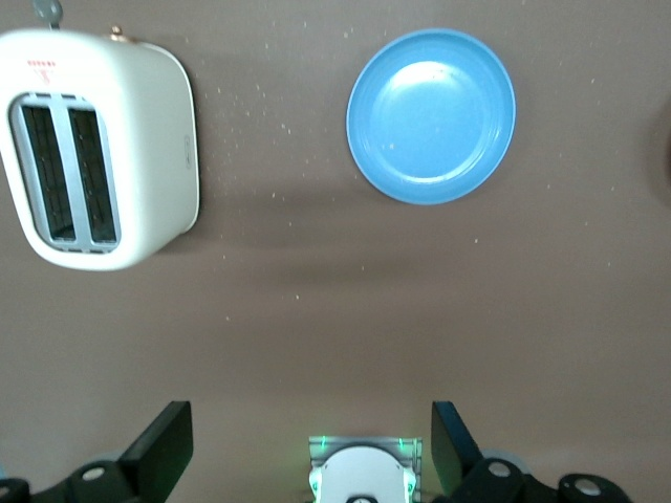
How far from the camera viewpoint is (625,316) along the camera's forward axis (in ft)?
1.951

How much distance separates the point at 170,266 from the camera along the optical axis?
58.8 cm

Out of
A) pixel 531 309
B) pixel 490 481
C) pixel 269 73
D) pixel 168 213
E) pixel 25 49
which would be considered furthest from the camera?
pixel 531 309

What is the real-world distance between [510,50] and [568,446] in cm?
63.6

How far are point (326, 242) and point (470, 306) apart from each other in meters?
0.232

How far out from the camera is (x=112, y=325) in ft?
2.064

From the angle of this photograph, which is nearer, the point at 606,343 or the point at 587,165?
the point at 587,165

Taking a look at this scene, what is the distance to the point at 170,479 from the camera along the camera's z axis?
0.131 metres

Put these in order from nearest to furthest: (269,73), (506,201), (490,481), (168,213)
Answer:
1. (490,481)
2. (168,213)
3. (269,73)
4. (506,201)

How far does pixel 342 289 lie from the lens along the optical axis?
1.949ft

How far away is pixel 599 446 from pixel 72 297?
0.890 metres

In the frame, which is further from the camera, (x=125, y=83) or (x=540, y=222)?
(x=540, y=222)

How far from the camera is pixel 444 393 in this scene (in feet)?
2.152

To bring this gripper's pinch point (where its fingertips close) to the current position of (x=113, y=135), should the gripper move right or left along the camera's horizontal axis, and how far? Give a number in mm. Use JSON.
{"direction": "left", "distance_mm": 192}

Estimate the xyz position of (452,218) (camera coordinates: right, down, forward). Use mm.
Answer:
(153, -51, 549)

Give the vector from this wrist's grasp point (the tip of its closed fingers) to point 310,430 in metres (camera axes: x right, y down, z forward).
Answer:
(-0.038, 0.236, 0.529)

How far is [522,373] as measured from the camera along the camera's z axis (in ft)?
2.090

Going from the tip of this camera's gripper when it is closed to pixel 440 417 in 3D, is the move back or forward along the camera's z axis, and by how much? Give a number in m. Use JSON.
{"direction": "back", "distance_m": 0.028}

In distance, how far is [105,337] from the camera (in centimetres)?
63.8

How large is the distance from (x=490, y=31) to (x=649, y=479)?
0.784m

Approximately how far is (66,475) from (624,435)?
3.265ft

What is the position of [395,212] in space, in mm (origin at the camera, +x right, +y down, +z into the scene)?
(76, -59, 549)

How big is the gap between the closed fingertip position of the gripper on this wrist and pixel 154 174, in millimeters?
329

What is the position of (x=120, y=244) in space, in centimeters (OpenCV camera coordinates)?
(-21.6, -1.1, 39.8)

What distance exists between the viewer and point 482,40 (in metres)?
0.470

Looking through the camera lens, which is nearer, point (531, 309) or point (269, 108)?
point (269, 108)

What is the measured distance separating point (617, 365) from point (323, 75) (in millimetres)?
610
